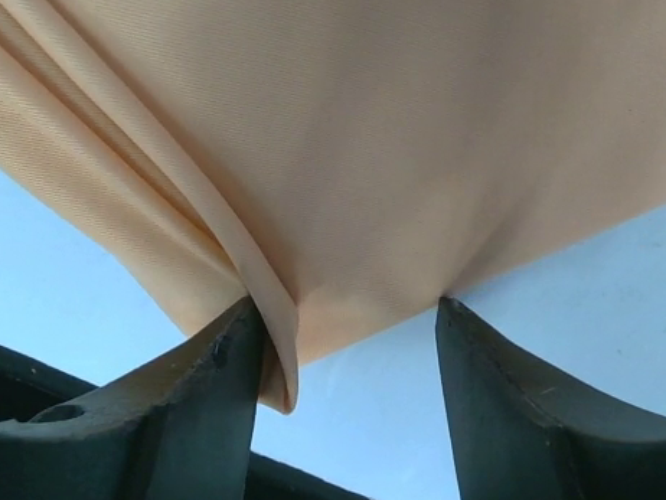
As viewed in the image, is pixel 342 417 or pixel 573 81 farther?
pixel 342 417

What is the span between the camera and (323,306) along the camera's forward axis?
15.4 centimetres

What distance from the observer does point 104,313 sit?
0.16 meters

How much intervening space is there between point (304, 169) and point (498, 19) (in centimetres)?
5.4

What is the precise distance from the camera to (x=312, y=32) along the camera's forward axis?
0.389ft

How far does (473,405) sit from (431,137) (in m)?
0.06

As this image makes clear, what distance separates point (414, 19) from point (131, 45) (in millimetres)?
61

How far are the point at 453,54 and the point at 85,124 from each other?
8.6 centimetres

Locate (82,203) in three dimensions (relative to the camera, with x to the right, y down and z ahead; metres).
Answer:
(-0.061, -0.011, 0.141)

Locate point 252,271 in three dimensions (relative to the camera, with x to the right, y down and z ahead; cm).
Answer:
(-2.0, 0.6, 14.6)

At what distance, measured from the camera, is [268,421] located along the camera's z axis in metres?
0.18

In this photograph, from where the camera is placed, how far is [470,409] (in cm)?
10.6

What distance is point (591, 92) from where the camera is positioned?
118 millimetres

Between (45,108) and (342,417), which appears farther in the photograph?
(342,417)

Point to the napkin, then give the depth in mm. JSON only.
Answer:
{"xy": [363, 113], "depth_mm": 126}

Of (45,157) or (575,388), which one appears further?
(45,157)

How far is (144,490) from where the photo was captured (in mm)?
67

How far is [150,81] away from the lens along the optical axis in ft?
0.42
